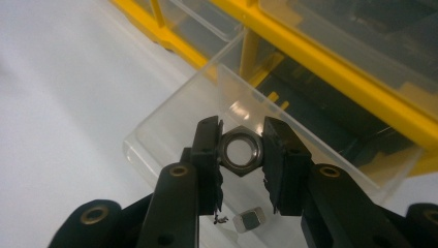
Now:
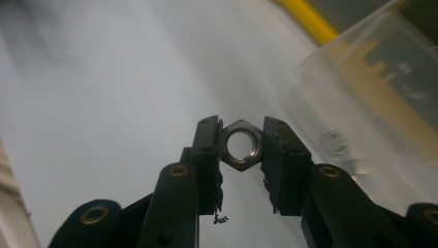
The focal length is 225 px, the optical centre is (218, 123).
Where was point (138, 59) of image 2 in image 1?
[30, 138]
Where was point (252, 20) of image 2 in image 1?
[148, 72]
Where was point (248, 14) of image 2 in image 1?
[143, 68]
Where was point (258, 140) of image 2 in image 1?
on the gripper
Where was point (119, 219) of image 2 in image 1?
on the gripper
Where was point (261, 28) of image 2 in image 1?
[157, 79]
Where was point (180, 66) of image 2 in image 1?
[74, 137]
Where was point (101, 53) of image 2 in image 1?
out of view
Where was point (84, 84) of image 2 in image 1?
out of view
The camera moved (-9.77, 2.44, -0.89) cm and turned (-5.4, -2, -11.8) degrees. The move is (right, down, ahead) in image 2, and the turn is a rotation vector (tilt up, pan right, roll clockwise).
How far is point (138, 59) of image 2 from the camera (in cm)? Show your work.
In image 1: (30, 138)
Lens distortion: small
Corrected for the turn = (30, 138) rotated by (5.4, 2, 11.8) degrees = (45, 80)
Parallax in x = 45 − 138 = -93 px
Pixels from centre = 45 − 218 = -173 px
Depth = (focal length × move right − pixels from centre × move ahead) ÷ parallax = (225 × (-9.77) − (-173) × (-0.89)) ÷ (-93) = (-2198.25 − 153.97) ÷ (-93) = -2352.22 ÷ (-93) = 25.3 cm
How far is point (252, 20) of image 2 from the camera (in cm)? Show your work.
In image 1: (148, 72)
Lens distortion: small
Corrected for the turn = (148, 72) rotated by (5.4, 2, 11.8) degrees = (169, 37)
Parallax in x = 169 − 252 = -83 px
Pixels from centre = 169 − 218 = -49 px
Depth = (focal length × move right − pixels from centre × move ahead) ÷ parallax = (225 × (-9.77) − (-49) × (-0.89)) ÷ (-83) = (-2198.25 − 43.61) ÷ (-83) = -2241.86 ÷ (-83) = 27.0 cm
